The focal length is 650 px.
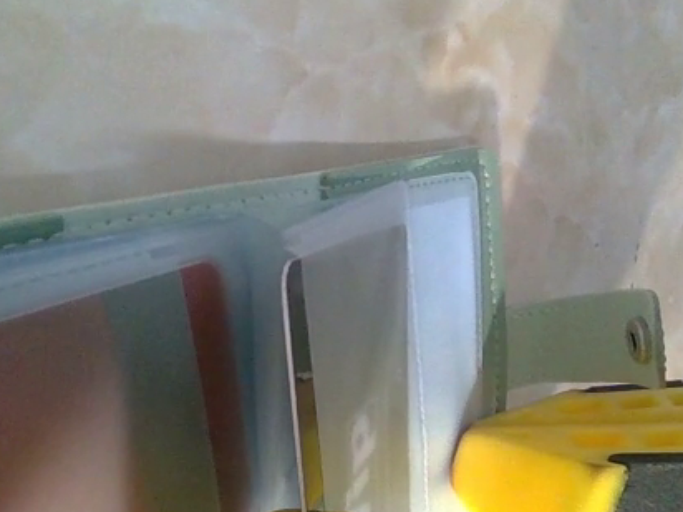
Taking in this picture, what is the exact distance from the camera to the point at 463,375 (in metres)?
0.151

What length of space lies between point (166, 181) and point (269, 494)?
0.056 m

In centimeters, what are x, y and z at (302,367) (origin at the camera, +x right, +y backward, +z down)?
(-0.7, -11.2, 1.9)

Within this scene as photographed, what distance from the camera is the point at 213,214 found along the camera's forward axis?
102 millimetres

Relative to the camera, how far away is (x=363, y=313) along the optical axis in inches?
4.93

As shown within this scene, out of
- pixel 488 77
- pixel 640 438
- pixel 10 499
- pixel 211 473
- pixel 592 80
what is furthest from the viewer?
pixel 592 80

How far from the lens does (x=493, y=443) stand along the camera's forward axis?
137mm

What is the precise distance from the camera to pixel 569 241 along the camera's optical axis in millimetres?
191

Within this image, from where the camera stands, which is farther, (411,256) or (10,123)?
(411,256)

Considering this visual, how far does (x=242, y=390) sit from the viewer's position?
10.7cm

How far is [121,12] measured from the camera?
0.298 ft

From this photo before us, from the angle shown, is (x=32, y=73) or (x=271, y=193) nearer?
(x=32, y=73)

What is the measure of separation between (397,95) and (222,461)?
78 mm

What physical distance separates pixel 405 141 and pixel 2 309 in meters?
0.085

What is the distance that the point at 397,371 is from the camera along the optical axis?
0.133 metres

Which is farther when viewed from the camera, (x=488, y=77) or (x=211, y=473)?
(x=488, y=77)

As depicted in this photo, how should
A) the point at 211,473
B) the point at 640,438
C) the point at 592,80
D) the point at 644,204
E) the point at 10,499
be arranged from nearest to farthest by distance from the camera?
the point at 10,499
the point at 211,473
the point at 640,438
the point at 592,80
the point at 644,204

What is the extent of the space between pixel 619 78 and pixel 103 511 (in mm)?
191

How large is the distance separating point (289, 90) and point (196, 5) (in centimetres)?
2.1

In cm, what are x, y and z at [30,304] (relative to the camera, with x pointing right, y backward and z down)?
(-3.9, -8.0, 0.6)

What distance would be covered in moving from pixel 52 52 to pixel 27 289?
0.101 feet

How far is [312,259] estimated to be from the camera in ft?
0.377

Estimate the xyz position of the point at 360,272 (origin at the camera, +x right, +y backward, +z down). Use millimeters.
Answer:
(4, -124, 3)
